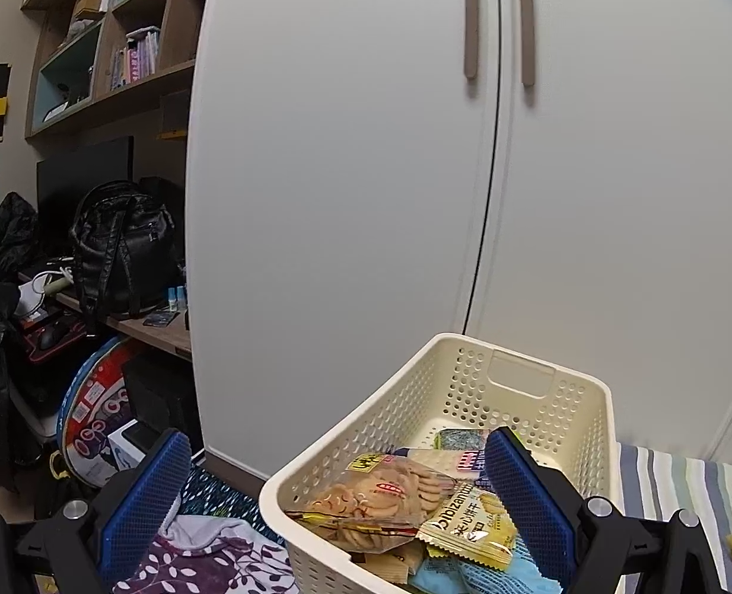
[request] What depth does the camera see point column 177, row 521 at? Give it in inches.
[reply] ~20.8 in
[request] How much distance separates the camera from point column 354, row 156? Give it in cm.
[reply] ~40.6 cm
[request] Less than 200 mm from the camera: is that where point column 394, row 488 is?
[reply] yep
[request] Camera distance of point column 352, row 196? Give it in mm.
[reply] ~420 mm
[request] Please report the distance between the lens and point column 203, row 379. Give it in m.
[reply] ~0.604 m
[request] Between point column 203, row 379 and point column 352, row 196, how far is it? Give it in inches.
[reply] ~16.8 in
